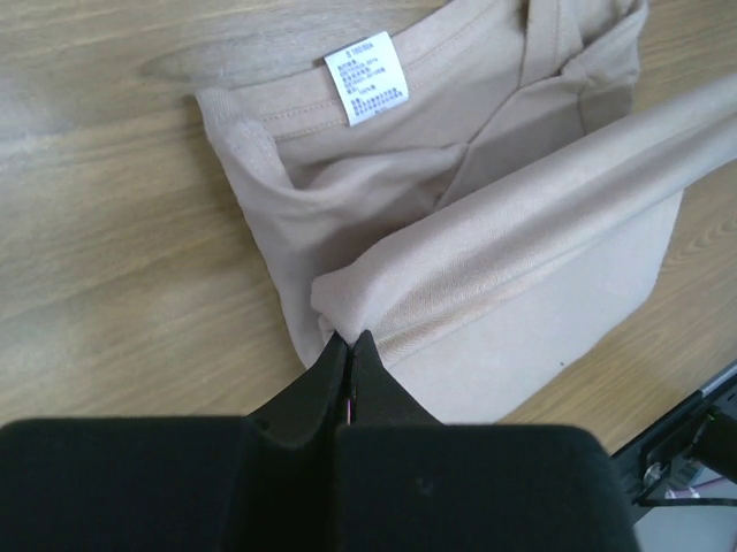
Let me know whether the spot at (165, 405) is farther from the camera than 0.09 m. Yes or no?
Yes.

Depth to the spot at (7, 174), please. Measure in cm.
Approximately 15.1 cm.

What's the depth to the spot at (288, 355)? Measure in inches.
8.9 in from the camera.

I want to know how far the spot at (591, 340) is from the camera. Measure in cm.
31.8 cm.

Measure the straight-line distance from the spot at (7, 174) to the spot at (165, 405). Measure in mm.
About 111 mm, straight-line.

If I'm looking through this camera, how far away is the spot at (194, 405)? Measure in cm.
Estimated at 21.0 cm.

